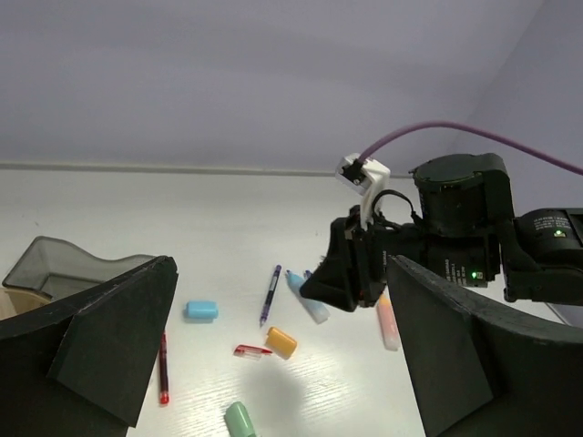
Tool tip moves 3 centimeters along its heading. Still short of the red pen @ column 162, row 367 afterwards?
yes
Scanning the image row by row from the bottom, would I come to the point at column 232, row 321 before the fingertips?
yes
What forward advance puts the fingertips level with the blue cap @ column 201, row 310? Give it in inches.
around 5.2 inches
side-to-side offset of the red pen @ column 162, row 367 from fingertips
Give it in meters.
left by 0.151 meters
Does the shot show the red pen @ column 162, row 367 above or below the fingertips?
below
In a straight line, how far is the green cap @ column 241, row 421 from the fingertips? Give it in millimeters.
around 324 millimeters
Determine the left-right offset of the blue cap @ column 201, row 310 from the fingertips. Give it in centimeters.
left by 11.9 centimeters
